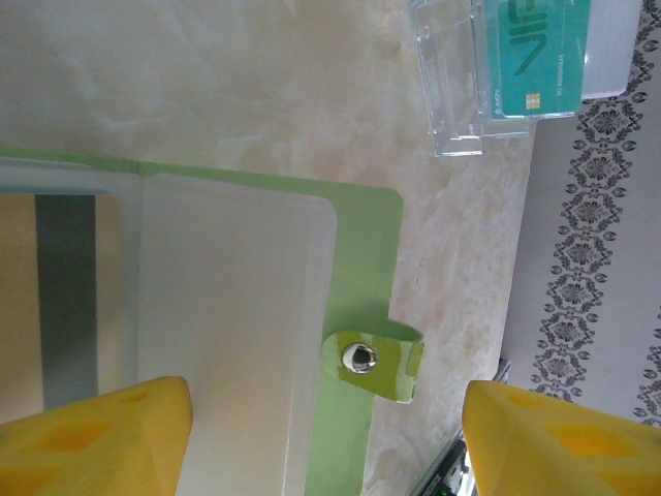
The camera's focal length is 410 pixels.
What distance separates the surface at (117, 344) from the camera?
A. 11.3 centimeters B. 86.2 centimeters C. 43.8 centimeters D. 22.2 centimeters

A

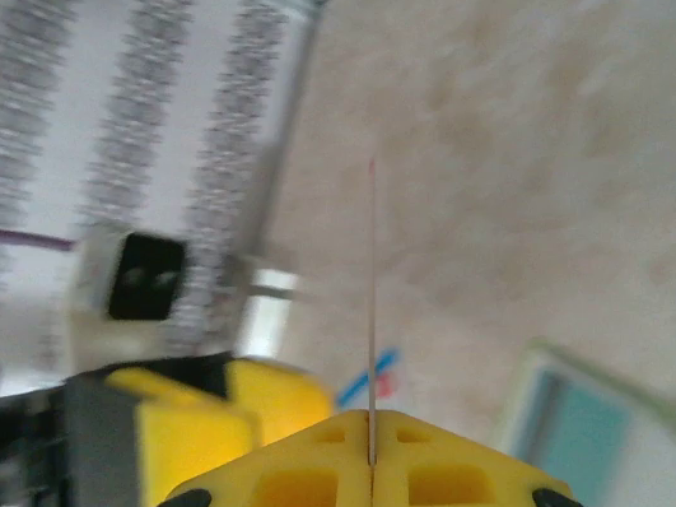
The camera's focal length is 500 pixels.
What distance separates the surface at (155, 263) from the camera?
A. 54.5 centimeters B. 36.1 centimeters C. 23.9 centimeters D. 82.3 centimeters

C

